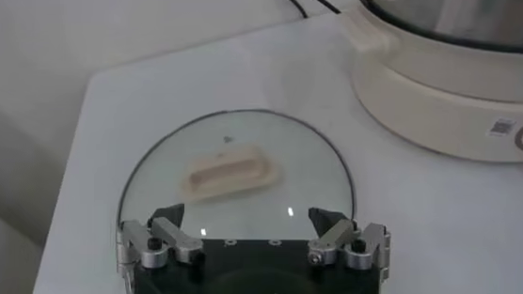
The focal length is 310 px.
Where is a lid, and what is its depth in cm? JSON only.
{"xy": [246, 164], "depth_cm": 34.2}
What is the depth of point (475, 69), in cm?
26.9
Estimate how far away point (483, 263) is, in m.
0.276
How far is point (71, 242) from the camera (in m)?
0.368
